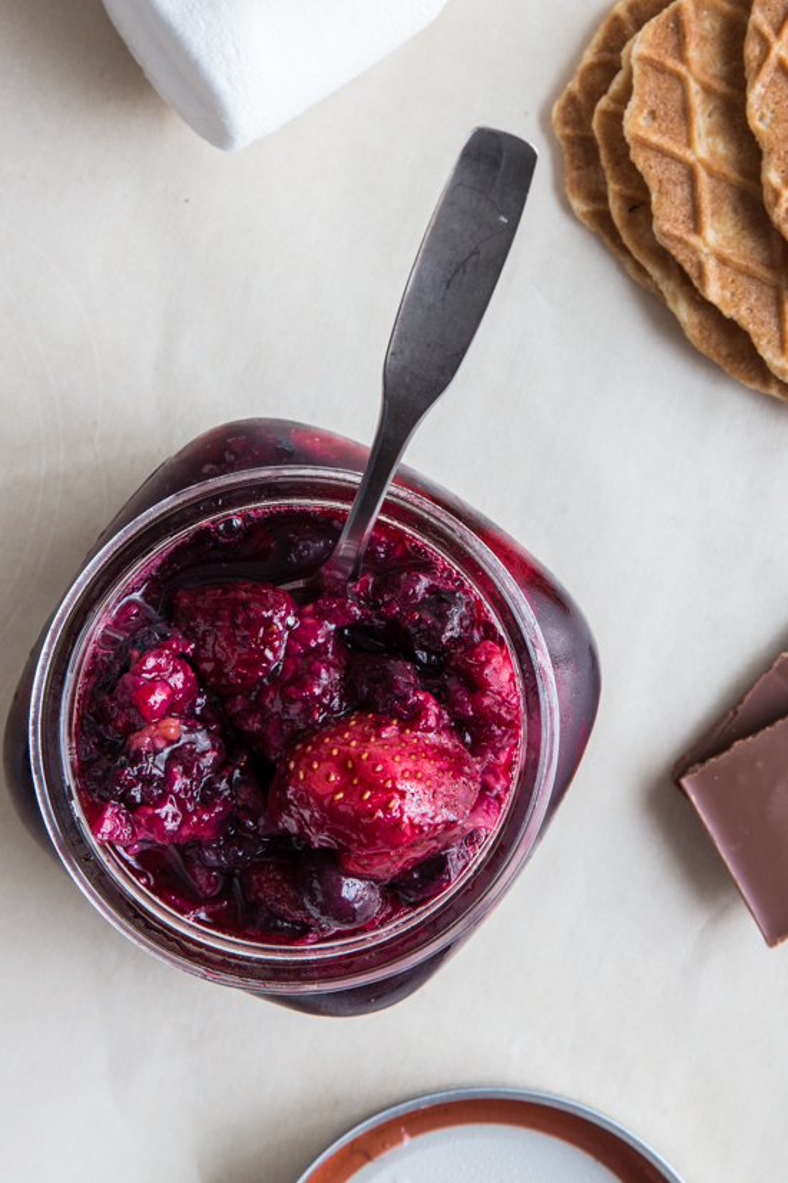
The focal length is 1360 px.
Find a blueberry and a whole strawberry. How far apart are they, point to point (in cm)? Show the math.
Blueberry: at (335, 892), depth ≈ 19.5 cm
Whole strawberry: at (376, 793), depth ≈ 18.8 cm
Difference across the image ≈ 1.6 cm
Depth difference = 19.5 - 18.8 = 0.7 cm
Distance = sqrt(difference across the image^2 + depth difference^2) = sqrt(1.6^2 + 0.7^2) = 1.7 cm
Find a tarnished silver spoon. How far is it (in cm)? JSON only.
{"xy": [436, 317], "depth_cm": 20.7}
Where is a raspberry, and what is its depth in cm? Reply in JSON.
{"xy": [235, 631], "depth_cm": 20.1}
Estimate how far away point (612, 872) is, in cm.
27.2
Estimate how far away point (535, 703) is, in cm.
21.2
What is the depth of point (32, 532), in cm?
25.9
